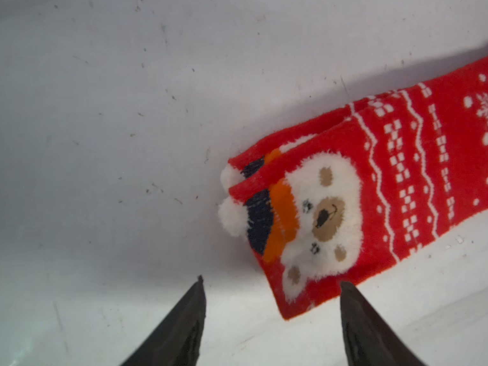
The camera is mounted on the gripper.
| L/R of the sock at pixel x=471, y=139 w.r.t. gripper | Right. |
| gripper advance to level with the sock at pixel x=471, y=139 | 4.6 cm. |
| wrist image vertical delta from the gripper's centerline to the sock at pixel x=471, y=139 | 5.2 cm up. |
